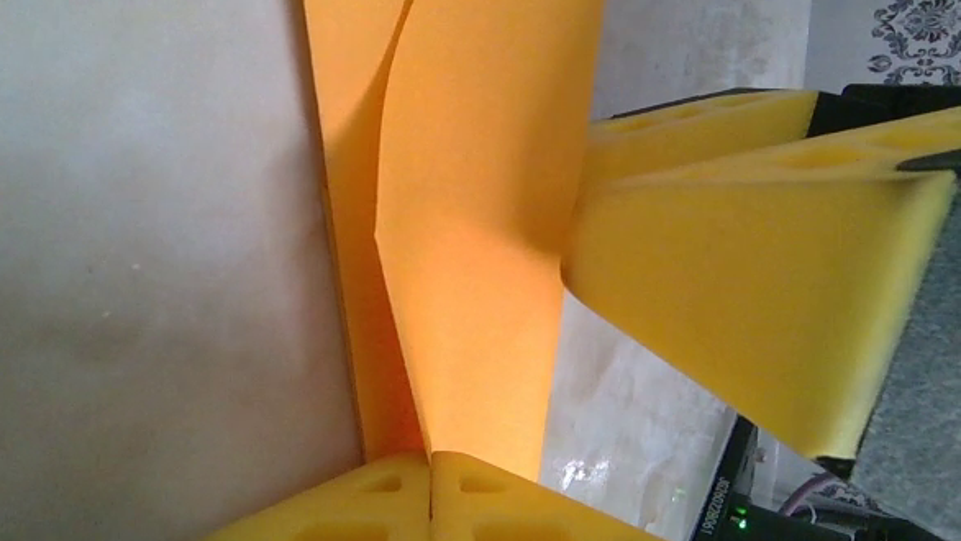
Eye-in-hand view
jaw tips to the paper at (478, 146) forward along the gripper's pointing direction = 2 cm
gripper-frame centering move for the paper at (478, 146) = 1 cm right, 5 cm up
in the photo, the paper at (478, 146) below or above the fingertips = above
